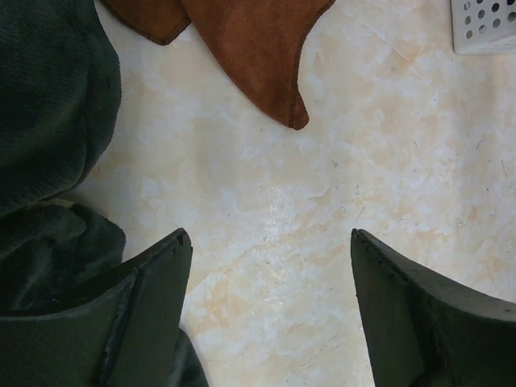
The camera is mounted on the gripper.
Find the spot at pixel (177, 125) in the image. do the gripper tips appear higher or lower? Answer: lower
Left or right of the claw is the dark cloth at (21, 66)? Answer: left
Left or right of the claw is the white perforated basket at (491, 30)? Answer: right
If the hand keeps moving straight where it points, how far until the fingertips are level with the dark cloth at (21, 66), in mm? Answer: 54
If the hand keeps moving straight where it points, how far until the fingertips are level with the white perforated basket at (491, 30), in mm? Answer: 266
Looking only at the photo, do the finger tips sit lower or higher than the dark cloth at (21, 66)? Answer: lower
